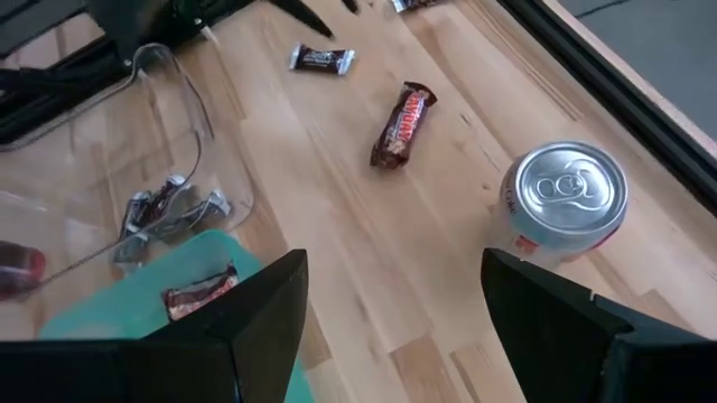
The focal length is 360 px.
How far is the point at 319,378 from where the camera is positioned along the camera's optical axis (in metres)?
0.304

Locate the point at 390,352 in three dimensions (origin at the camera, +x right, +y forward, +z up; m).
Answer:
(0.020, 0.299, -0.125)

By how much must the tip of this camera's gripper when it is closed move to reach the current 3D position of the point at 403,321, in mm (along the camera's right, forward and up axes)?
(22, 196, -83)

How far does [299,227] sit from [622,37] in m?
1.468

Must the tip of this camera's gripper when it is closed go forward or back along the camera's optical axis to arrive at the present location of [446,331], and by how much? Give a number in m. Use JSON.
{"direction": "forward", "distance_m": 0.185}

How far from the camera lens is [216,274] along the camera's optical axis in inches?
13.76

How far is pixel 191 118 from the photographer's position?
44.0 cm

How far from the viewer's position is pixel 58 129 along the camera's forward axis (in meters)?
0.489

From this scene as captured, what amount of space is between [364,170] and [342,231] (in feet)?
0.212

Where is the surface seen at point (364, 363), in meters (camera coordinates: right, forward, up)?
(-0.001, 0.301, -0.135)

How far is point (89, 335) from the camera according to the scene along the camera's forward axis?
13.56 inches

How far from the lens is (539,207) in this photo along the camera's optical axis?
19.2 centimetres

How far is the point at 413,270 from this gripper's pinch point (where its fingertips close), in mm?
215

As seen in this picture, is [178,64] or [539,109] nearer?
[539,109]

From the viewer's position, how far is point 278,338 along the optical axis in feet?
0.261

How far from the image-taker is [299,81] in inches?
16.60

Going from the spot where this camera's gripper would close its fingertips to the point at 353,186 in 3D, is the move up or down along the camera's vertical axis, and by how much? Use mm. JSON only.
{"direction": "up", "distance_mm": 33}

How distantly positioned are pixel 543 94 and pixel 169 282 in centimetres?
40.1

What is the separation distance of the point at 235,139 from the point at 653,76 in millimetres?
1404

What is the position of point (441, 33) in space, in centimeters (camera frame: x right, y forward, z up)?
(8.4, 39.7, 18.5)

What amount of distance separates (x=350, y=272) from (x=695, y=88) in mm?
1420

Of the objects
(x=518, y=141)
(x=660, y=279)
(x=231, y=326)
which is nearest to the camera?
(x=231, y=326)

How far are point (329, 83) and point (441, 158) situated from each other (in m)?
0.159

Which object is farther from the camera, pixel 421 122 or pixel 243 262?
pixel 421 122

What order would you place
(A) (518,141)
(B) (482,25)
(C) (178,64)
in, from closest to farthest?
(A) (518,141) < (B) (482,25) < (C) (178,64)

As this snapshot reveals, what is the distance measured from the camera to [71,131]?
481mm
